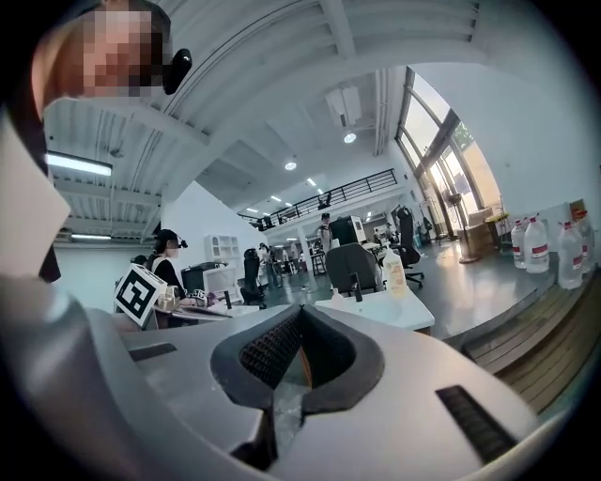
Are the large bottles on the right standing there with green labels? No, the labels on the large bottles are red.
i need the depth for the spot at (177, 216)
Report lengths in m. No need to be exact. About 2.5 m.
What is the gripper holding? Nothing clearly visible.
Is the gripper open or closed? It looks partly open.
